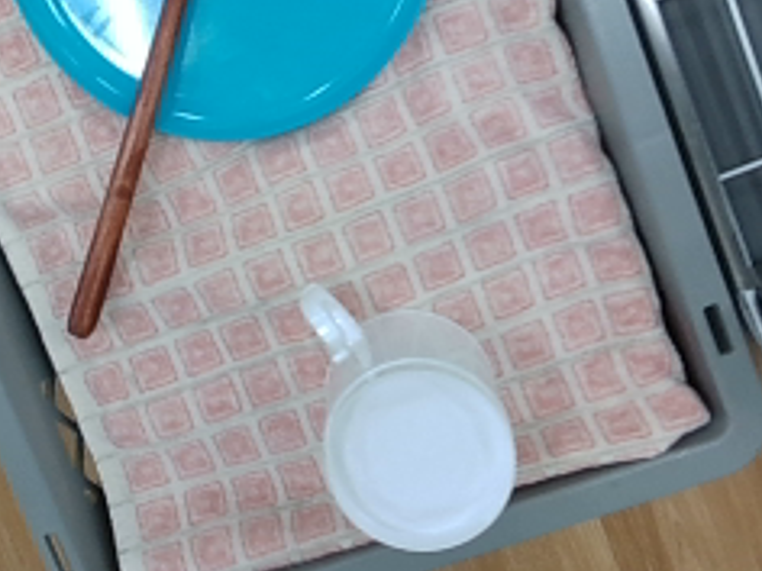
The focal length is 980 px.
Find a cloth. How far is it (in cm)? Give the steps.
Position in the image: (456, 195)
Opposite edges: (9, 254), (569, 57)
Span in the image = √((569 - 9)² + (254 - 57)²) = 594 px
Real span ≈ 24.9 cm
Depth = focal length × real span / span in the image = 980 × 24.9 / 594 = 41.1 cm
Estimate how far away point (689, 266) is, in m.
0.375
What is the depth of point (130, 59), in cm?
40.0
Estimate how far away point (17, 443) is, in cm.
41.2
